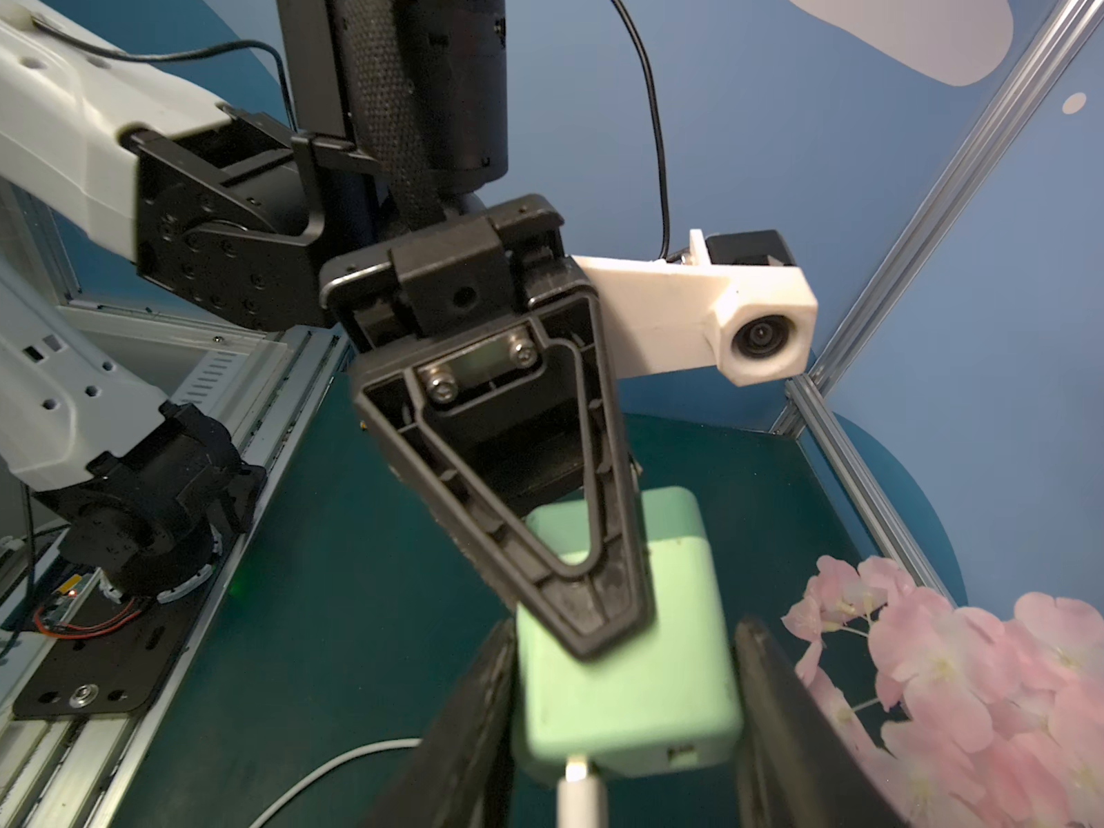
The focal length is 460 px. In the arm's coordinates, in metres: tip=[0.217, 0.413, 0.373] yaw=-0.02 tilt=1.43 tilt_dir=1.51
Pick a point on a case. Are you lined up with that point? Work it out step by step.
Case: at (624, 688)
Going straight down, the gripper lands at: (644, 656)
Error right in the picture ≈ -0.007 m
Error up in the picture ≈ -0.010 m
Picture right, in the arm's axes = (cos(yaw), sin(yaw)) = (cos(-0.02), sin(-0.02)) = (1.000, -0.020)
Picture up, in the arm's axes = (-sin(yaw), cos(yaw)) = (0.020, 1.000)
Move = error right × picture right + error up × picture up = -0.007 × (1.000, -0.020) + (-0.010) × (0.020, 1.000) = (-0.007, -0.010) m
Goal = tip + move = (0.217, 0.413) + (-0.007, -0.010) = (0.210, 0.403) m
Distance to move = √((-0.007)² + (-0.010)²) = 0.012 m
Lined up (within 0.02 m)? 0.012 < 0.02, so yes
